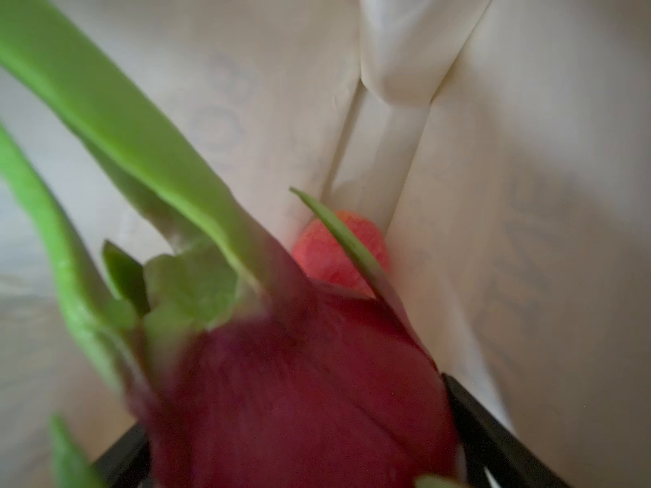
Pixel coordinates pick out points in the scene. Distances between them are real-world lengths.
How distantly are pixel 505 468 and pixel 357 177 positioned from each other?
0.175 meters

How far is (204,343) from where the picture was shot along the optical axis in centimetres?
6.5

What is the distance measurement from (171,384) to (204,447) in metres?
0.014

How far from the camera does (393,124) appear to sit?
199 mm

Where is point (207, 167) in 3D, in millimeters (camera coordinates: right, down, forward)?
(-29, -18, 66)

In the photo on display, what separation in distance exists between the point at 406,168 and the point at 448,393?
0.490 feet

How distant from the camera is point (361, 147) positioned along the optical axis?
0.207m

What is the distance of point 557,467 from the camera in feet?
0.381

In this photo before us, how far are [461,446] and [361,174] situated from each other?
166 millimetres

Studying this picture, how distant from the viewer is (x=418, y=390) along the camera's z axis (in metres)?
0.074

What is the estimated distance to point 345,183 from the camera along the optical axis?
21.3 cm

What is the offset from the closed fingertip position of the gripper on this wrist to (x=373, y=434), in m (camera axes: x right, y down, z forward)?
(0.015, -0.008, -0.032)

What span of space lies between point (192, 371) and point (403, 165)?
0.603 ft

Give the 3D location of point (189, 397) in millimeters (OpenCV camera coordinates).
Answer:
(-30, 32, 60)

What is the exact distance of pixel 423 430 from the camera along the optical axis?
0.069 meters

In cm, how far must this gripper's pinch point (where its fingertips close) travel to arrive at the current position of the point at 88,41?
10.5

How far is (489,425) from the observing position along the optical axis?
0.073 metres

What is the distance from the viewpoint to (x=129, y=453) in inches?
2.52

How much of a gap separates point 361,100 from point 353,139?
0.026 metres

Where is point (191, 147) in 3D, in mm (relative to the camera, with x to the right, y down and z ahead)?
(-32, -22, 63)
